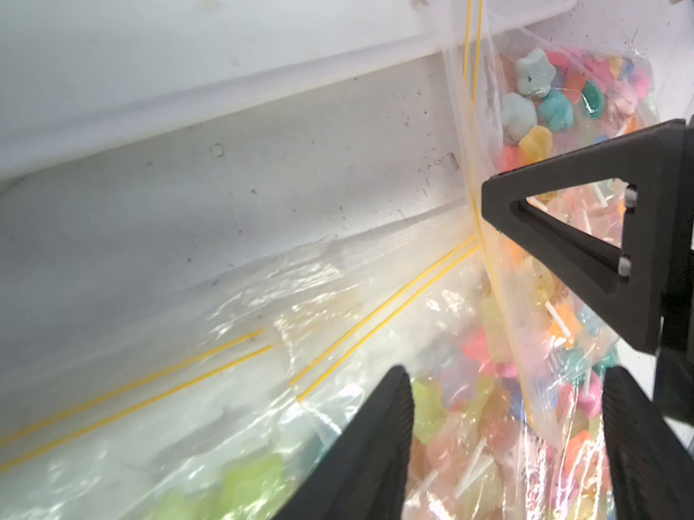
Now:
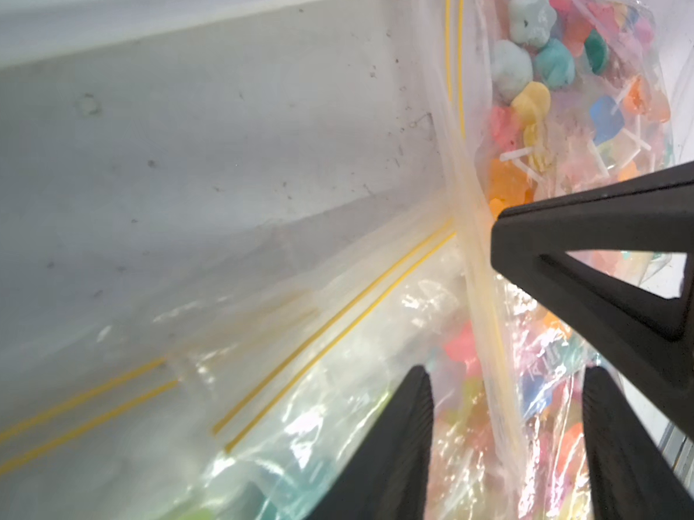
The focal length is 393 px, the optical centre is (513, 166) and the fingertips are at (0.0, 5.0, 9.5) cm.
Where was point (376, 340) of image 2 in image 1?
[406, 335]
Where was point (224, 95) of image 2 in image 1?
[302, 142]
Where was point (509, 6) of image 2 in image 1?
[516, 65]
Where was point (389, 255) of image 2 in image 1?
[417, 265]
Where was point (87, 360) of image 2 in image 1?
[205, 329]
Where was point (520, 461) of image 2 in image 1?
[529, 454]
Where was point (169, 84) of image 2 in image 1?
[266, 136]
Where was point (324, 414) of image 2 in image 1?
[365, 386]
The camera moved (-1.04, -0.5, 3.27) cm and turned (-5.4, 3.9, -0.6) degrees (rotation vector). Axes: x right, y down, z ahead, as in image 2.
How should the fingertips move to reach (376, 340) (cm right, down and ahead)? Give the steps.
Match in image 1: (406, 335)
Lens distortion: small
Corrected for the turn = (406, 335) rotated by (5.4, -3.9, 0.6) degrees = (379, 294)
Disparity in y = 294 - 340 = -46 px
Pixels from centre = 294 - 166 = 128 px
Depth = (focal length × move down - pixels from centre × move ahead) / disparity = (393 × (-0.5) - 128 × 3.27) / (-46) = (-196.5 - 418.56) / (-46) = -615.06 / (-46) = 13.4 cm
Right of the camera ≈ -4.7 cm
Down from the camera ≈ 5.6 cm
Offset = (right, down, depth) - fingertips = (-4.7, 5.6, 13.4) - (0.0, 5.0, 9.5) = (-4.7, 0.6, 3.9) cm
Would closing now pinch that exact spot? no
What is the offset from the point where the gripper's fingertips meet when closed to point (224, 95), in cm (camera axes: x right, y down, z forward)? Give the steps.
Match in image 1: (302, 142)
Lens distortion: small
Corrected for the turn = (302, 142) rotated by (5.4, -3.9, 0.6) degrees = (264, 100)
Disparity in x = 264 - 224 = 40 px
Pixels from centre = 264 - 513 = -249 px
Depth = (focal length × move right - pixels from centre × move ahead) / disparity = (393 × (-1.04) - (-249) × 3.27) / 40 = (-408.72 - (-814.23)) / 40 = 405.51 / 40 = 10.1 cm
Right of the camera = (x - centre x) × depth / focal length = (224 - 513) × 10.1 / 393 = -7.4 cm
Down from the camera = (y - centre y) × depth / focal length = (95 - 166) × 10.1 / 393 = -1.8 cm
Offset = (right, down, depth) - fingertips = (-7.4, -1.8, 10.1) - (0.0, 5.0, 9.5) = (-7.4, -6.8, 0.6) cm
Would closing now pinch that exact spot? no
